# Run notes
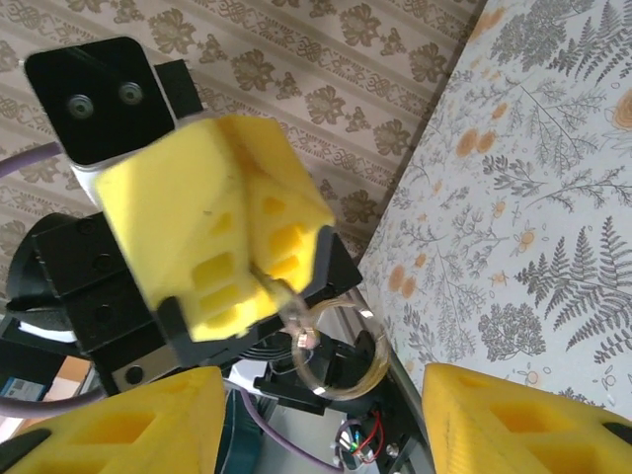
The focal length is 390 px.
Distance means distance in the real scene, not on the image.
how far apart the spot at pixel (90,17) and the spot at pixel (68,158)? 0.601 meters
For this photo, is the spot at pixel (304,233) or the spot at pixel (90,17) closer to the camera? the spot at pixel (304,233)
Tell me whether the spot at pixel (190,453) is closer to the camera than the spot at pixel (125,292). yes
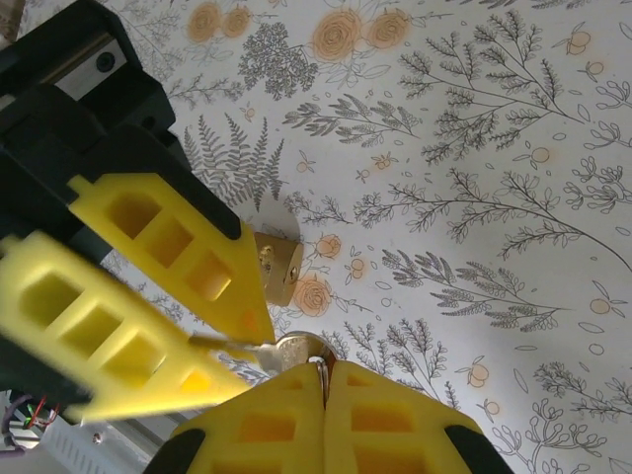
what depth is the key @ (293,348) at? 0.097 meters
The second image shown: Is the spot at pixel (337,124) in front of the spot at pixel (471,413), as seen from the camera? no
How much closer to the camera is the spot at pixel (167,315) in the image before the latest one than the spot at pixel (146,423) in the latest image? 0.259 meters
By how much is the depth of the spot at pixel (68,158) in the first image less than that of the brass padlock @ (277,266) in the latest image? 0.139 meters
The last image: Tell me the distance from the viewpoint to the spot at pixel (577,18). 0.222 meters
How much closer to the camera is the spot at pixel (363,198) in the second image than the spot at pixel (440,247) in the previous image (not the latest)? 0.197 meters
